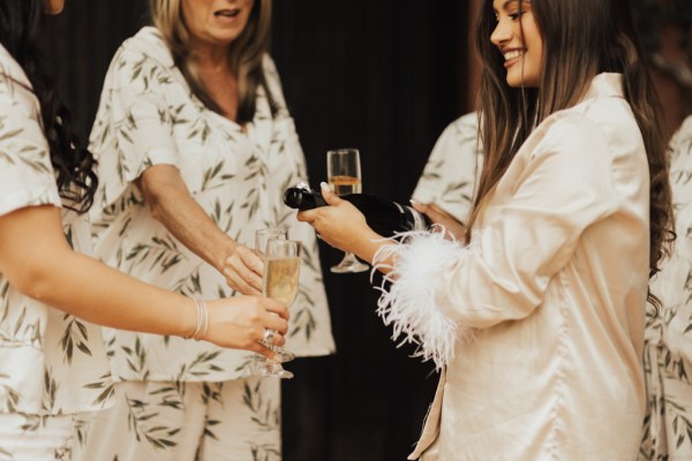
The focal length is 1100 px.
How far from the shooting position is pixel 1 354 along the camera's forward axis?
74.3 inches

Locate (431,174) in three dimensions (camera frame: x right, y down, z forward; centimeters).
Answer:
(28, -18, 359)

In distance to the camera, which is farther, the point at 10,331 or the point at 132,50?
the point at 132,50

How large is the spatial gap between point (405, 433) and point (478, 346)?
2575 millimetres

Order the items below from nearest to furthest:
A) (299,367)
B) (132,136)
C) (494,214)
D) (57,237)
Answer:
1. (57,237)
2. (494,214)
3. (132,136)
4. (299,367)

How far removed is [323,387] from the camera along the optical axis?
458 centimetres

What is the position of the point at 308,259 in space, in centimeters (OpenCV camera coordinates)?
(-11, 9, 330)

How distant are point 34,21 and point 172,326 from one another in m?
0.61

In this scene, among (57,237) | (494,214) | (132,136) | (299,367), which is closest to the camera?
(57,237)

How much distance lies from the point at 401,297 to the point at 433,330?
0.09 meters

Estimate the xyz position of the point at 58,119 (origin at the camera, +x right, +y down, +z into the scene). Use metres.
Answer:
(-0.55, -0.21, 2.11)

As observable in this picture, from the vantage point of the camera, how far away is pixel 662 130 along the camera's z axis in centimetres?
228

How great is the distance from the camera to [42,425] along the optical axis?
6.36ft

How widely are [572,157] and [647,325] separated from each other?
126 cm

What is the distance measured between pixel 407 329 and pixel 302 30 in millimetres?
2372

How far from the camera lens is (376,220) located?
2615 mm

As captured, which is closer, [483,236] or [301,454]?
[483,236]

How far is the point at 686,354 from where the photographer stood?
2938mm

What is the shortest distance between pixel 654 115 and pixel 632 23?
0.64 feet

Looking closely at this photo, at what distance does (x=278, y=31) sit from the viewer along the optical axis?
171 inches

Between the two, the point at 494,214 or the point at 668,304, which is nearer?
the point at 494,214

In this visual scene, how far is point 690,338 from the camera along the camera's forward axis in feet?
9.63

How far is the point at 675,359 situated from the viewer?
3070mm
